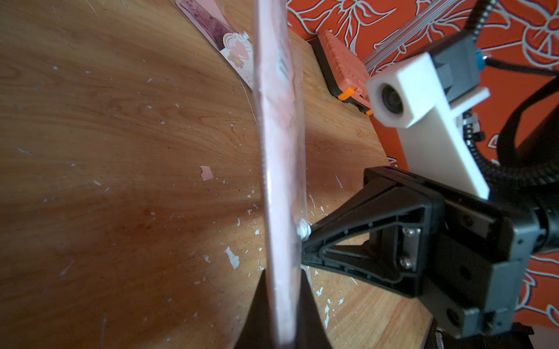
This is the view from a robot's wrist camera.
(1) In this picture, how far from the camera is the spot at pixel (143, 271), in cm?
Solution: 14.1 cm
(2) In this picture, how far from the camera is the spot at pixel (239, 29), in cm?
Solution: 35.9 cm
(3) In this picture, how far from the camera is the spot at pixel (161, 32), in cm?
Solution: 23.6 cm
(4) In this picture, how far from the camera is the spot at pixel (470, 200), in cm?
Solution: 10.8 cm
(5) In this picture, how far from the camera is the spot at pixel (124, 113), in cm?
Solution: 17.4 cm
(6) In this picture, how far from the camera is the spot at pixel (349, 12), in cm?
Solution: 58.7 cm
